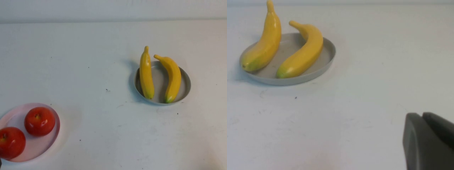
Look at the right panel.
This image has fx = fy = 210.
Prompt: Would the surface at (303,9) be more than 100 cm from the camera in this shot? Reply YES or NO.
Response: NO.

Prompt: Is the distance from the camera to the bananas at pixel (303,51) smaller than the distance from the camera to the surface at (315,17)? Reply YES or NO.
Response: YES.

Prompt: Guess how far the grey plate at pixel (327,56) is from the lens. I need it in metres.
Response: 0.392 m.

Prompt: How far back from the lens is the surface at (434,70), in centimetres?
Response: 36.1 cm.

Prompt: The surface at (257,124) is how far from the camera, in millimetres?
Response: 277 mm.

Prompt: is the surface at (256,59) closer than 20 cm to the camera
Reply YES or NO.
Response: NO.

